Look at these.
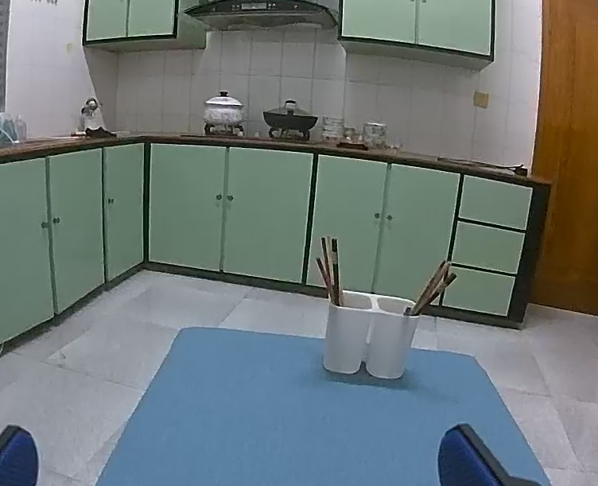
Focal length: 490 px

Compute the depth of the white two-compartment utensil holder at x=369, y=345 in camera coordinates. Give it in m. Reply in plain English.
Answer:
From the viewpoint of this photo, the white two-compartment utensil holder at x=369, y=345 is 0.80 m away.
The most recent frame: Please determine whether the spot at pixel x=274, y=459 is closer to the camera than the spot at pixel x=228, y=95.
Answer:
yes
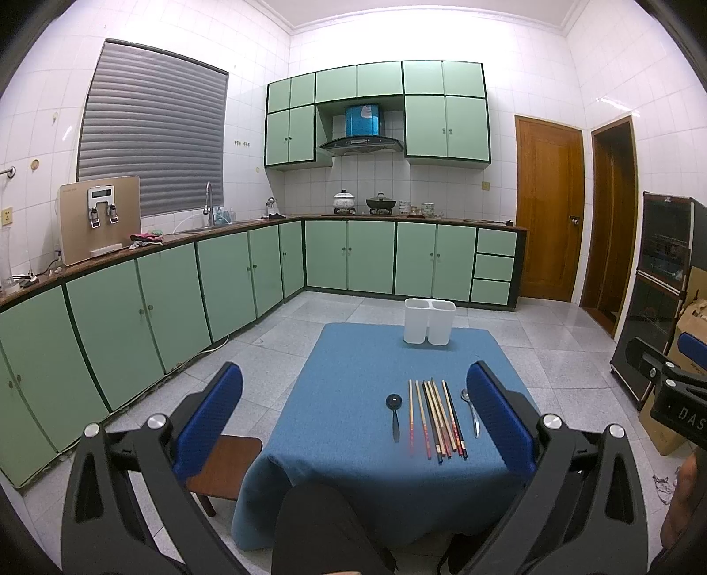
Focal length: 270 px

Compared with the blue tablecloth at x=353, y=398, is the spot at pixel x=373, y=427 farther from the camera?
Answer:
no
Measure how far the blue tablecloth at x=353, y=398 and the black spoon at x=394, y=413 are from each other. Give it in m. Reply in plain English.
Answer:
A string stretched from the blue tablecloth at x=353, y=398 to the black spoon at x=394, y=413 would measure 0.10 m.
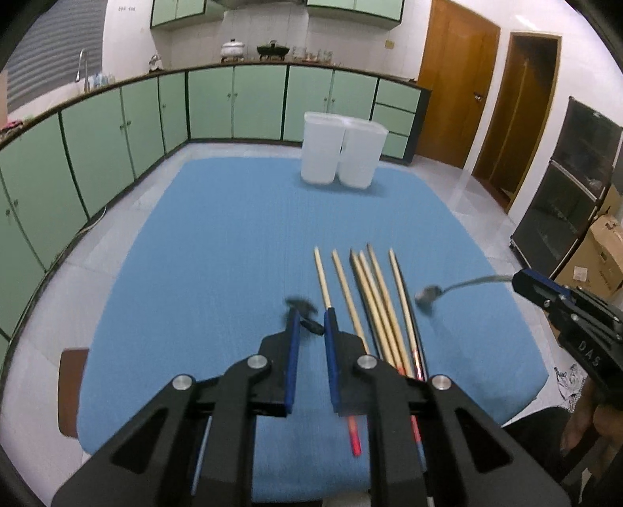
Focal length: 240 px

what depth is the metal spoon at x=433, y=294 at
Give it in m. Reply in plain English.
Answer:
In this image, the depth of the metal spoon at x=433, y=294 is roughly 0.26 m.
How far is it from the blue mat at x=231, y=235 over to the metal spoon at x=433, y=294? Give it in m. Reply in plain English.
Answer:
The blue mat at x=231, y=235 and the metal spoon at x=433, y=294 sit about 0.27 m from each other.
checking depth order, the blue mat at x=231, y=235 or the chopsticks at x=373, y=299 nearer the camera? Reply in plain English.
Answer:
The nearer to the camera, of the blue mat at x=231, y=235 and the chopsticks at x=373, y=299, is the chopsticks.
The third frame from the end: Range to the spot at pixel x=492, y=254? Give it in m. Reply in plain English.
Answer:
The estimated depth of the spot at pixel x=492, y=254 from the camera is 2.37 m.
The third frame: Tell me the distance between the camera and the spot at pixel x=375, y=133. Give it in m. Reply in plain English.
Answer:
Seen from the camera, the spot at pixel x=375, y=133 lies at a depth of 0.38 m.
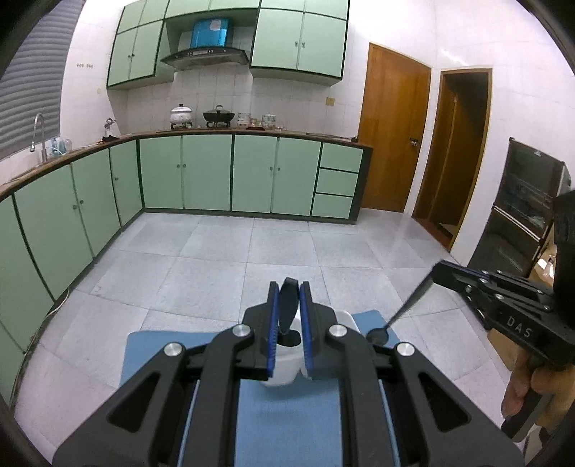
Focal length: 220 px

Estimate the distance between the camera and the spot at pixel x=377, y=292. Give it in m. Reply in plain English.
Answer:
The camera depth at the spot at pixel x=377, y=292 is 1.30 m.
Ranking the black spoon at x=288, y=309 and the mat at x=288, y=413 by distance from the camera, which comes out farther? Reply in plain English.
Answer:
Comparing the black spoon at x=288, y=309 with the mat at x=288, y=413, the object at greater depth is the mat.
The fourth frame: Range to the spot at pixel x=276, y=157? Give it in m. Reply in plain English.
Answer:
Seen from the camera, the spot at pixel x=276, y=157 lies at a depth of 1.77 m.
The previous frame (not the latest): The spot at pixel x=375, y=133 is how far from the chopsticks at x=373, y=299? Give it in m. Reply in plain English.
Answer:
The estimated distance from the spot at pixel x=375, y=133 to the chopsticks at x=373, y=299 is 0.29 m.
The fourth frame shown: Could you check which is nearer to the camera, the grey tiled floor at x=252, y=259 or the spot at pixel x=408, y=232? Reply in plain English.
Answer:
Measured from the camera, the closer of the grey tiled floor at x=252, y=259 and the spot at pixel x=408, y=232 is the grey tiled floor at x=252, y=259.
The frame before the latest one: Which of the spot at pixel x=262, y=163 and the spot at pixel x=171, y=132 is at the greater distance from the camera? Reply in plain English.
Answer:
Of the spot at pixel x=262, y=163 and the spot at pixel x=171, y=132, the one farther from the camera is the spot at pixel x=171, y=132.
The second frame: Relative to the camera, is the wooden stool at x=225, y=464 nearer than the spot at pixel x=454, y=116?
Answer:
yes
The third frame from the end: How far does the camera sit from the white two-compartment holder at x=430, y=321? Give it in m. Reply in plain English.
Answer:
The distance between the lens and the white two-compartment holder at x=430, y=321 is 0.79 m.
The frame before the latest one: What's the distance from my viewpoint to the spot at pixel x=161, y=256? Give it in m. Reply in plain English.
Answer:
The z-distance from the camera to the spot at pixel x=161, y=256 is 0.28 m.
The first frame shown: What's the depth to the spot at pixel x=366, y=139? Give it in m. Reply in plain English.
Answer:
Looking through the camera, the spot at pixel x=366, y=139 is about 2.52 m away.
